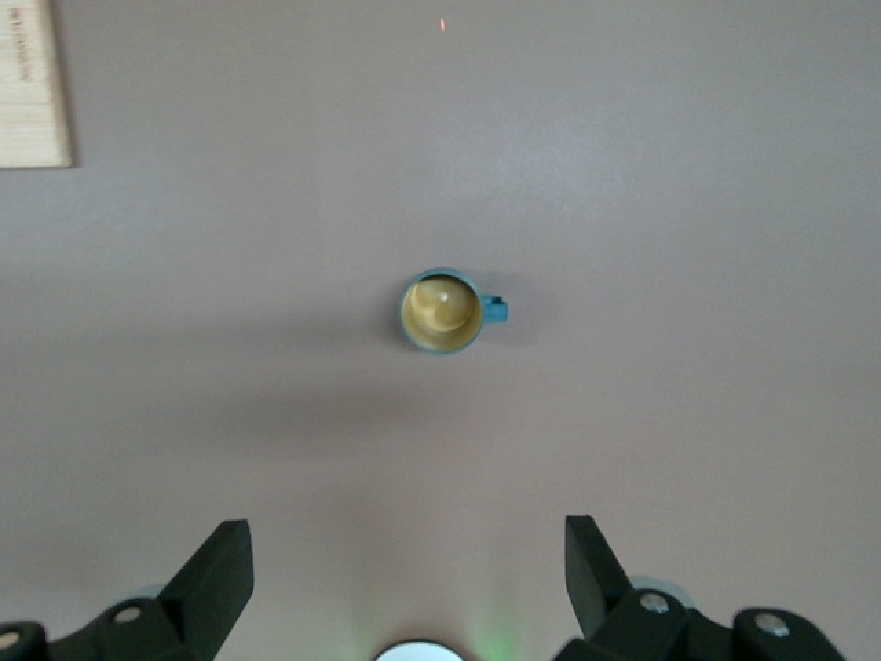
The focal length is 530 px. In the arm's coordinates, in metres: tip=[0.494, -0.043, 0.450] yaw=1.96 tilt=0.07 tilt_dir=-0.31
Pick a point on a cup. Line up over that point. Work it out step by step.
Cup: at (443, 313)
Going straight down, the gripper lands at: (449, 317)
Error right in the picture ≈ -0.006 m
Error up in the picture ≈ 0.005 m
Picture right, in the arm's axes = (cos(yaw), sin(yaw)) = (cos(1.96), sin(1.96)) = (-0.379, 0.925)
Picture up, in the arm's axes = (-sin(yaw), cos(yaw)) = (-0.925, -0.379)
Move = error right × picture right + error up × picture up = -0.006 × (-0.379, 0.925) + 0.005 × (-0.925, -0.379) = (-0.002, -0.007) m
New position = tip + move = (0.494, -0.043) + (-0.002, -0.007) = (0.492, -0.050) m
Length of the move = √((-0.002)² + (-0.007)²) = 0.007 m
Lined up before moving (within 0.02 m)? 0.007 < 0.02, so yes
